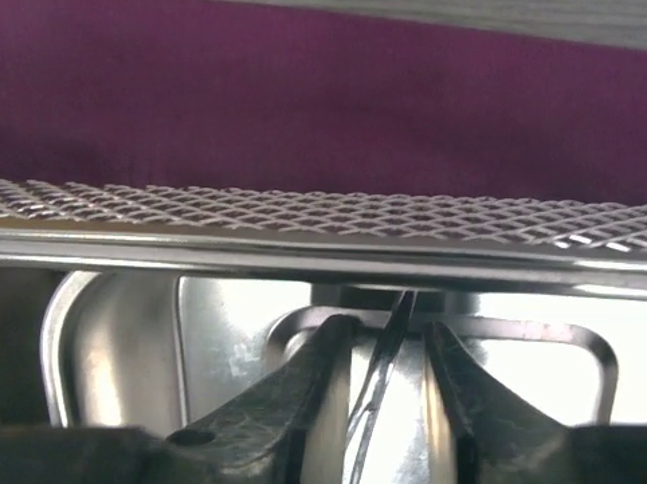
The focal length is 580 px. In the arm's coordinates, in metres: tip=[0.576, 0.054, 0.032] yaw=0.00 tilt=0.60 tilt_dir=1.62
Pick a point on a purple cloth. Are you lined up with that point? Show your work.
Purple cloth: at (10, 79)
Where the gripper would land, going straight down: (384, 332)
Offset right in the picture ≈ -0.093 m
Offset up in the picture ≈ 0.064 m
Picture right, in the arm's axes = (cos(yaw), sin(yaw)) = (cos(0.00), sin(0.00)) = (1.000, 0.000)
Picture up, in the arm's axes = (-sin(yaw), cos(yaw)) = (0.000, 1.000)
Move = offset right · picture right + offset up · picture up = -0.093 · (1.000, 0.000) + 0.064 · (0.000, 1.000) = (-0.093, 0.064) m
Target = tip + move = (0.576, 0.054) + (-0.093, 0.064) = (0.483, 0.118) m
Length of the move = √((-0.093)² + 0.064²) = 0.113 m
Lined up (within 0.02 m)? 0.113 ≥ 0.02, so no
